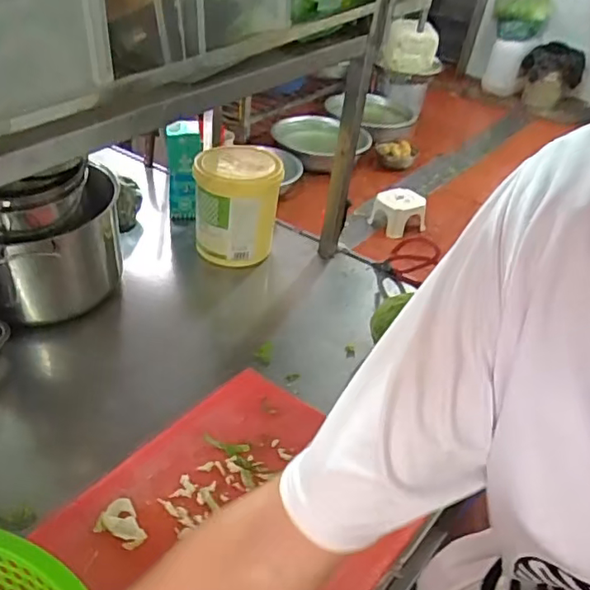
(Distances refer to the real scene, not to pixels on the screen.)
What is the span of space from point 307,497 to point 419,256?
3.478ft

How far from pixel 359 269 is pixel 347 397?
102.0 cm

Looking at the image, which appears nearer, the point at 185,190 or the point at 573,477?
the point at 573,477

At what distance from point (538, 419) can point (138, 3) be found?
2.540 ft

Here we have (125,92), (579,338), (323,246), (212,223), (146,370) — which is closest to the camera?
(579,338)

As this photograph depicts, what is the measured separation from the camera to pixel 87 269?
1.054m

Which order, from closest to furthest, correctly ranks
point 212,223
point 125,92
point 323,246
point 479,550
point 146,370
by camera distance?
point 479,550 < point 125,92 < point 146,370 < point 212,223 < point 323,246

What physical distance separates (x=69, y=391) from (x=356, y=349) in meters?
0.531

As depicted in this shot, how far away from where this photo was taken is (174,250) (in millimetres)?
1313

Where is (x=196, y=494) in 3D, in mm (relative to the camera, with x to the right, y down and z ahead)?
(-134, 273, 734)

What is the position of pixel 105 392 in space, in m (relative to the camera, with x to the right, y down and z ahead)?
(-0.336, 0.172, 0.950)

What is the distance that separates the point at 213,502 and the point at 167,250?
28.55 inches

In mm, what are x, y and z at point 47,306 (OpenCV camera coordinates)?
(-462, 21, 1005)

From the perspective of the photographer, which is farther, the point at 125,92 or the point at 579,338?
the point at 125,92

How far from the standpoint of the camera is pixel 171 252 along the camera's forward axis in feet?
4.283

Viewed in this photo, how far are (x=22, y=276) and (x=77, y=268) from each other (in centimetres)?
11.8

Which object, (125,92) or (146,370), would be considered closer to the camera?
(125,92)

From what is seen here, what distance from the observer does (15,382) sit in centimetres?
92.8

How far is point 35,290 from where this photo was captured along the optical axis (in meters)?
0.958

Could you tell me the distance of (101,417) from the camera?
3.030 ft

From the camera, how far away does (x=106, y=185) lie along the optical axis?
1.051m

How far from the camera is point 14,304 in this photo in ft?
3.328

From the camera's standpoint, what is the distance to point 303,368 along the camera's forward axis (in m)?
1.013
